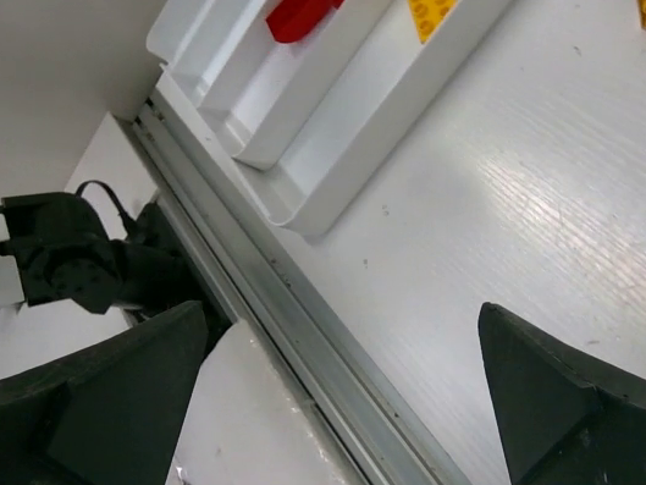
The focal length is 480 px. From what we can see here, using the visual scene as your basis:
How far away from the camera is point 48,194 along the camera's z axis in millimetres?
406

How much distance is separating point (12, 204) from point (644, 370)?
1.446ft

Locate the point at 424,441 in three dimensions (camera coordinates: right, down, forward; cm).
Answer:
(6.6, 13.0, 30.5)

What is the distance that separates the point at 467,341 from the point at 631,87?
17.6 centimetres

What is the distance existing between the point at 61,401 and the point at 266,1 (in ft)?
1.419

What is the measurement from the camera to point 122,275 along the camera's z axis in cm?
42.6

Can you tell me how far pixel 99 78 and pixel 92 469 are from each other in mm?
638

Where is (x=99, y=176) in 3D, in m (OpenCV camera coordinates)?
(-0.286, -0.084, 0.637)

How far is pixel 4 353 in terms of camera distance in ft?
2.348

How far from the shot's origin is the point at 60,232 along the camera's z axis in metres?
0.380

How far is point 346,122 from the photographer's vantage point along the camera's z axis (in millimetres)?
390

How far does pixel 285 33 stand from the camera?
1.405ft

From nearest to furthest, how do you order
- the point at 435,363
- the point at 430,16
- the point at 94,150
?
1. the point at 435,363
2. the point at 430,16
3. the point at 94,150

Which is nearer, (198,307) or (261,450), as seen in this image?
(198,307)

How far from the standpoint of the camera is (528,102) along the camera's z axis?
298 millimetres

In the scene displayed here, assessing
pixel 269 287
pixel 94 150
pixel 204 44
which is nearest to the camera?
pixel 269 287

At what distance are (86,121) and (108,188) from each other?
0.158 meters

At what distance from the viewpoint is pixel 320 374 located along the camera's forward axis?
14.71 inches

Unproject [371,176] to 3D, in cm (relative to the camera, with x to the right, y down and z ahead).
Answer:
(3.8, -5.0, 36.5)

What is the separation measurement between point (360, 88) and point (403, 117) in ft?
0.223

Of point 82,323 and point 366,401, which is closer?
point 366,401

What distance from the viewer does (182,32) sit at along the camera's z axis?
57.7 cm

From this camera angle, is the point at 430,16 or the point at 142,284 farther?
the point at 142,284
